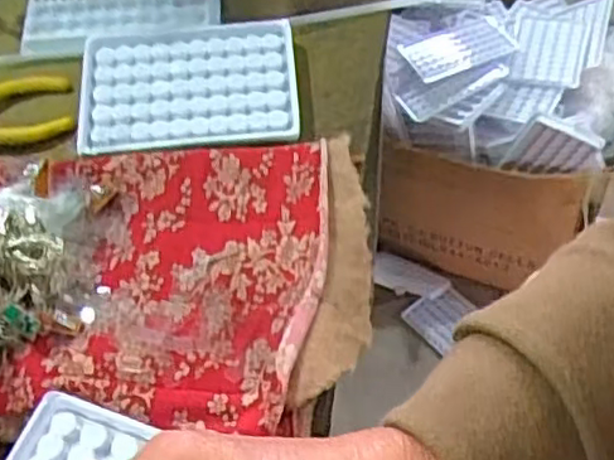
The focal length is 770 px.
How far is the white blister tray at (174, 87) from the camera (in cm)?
47.2
